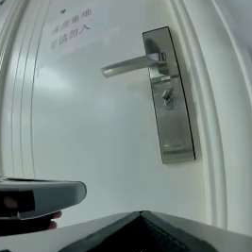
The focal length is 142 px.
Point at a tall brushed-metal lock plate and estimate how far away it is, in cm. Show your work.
Position in the image: (173, 110)
Edge pixels: (152, 98), (184, 93)
Apparent span = √((184 - 152)² + (98 - 93)²) = 32 px
Real span ≈ 7.1 cm
Distance from the camera = focal length · real span / apparent span = 142 · 7.1 / 32 = 31.5 cm
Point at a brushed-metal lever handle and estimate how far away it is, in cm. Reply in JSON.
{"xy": [134, 64], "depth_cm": 25.8}
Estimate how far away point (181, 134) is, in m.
0.29
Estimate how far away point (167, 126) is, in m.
0.30
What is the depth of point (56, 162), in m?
0.40
